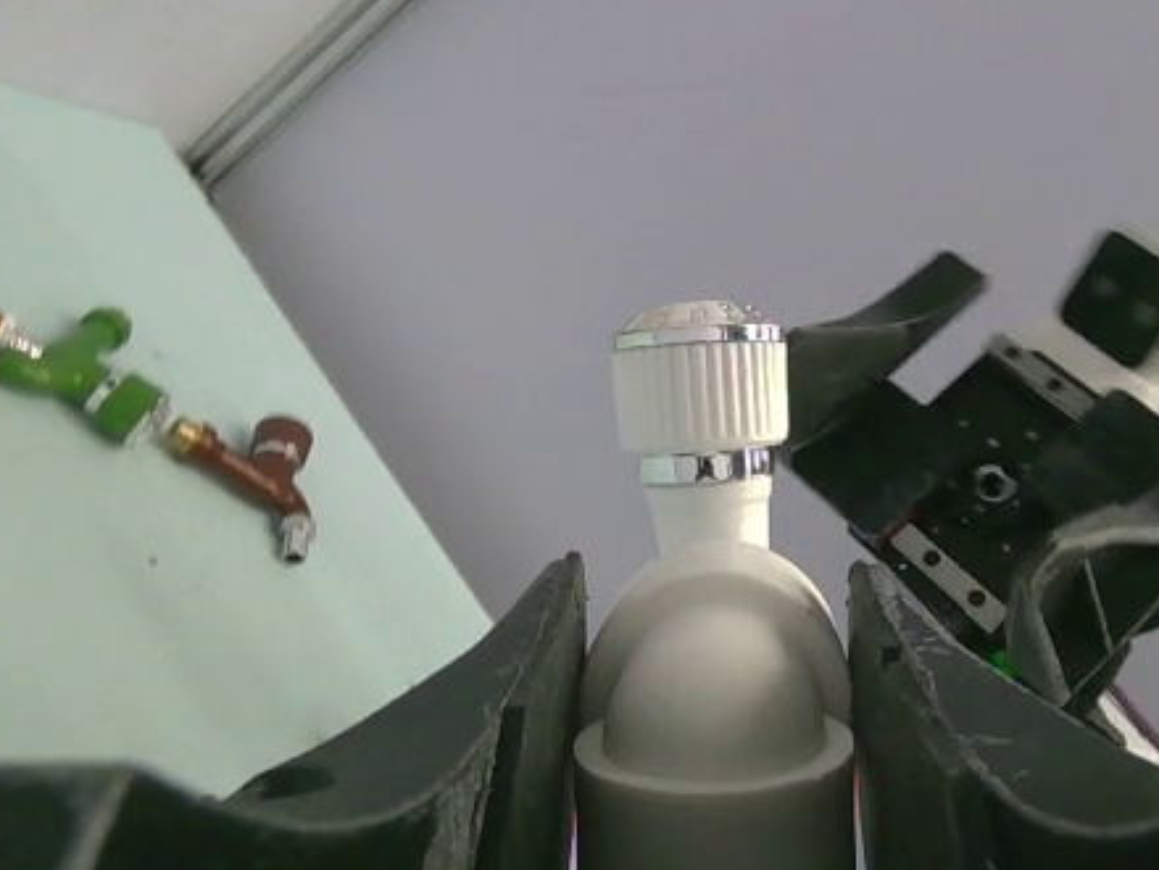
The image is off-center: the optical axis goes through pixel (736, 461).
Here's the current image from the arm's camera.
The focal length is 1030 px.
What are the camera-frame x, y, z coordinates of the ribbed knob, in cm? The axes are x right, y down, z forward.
(-0.4, -1.2, 13.3)

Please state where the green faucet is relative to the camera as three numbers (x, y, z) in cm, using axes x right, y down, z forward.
(-35.0, -3.1, 58.7)

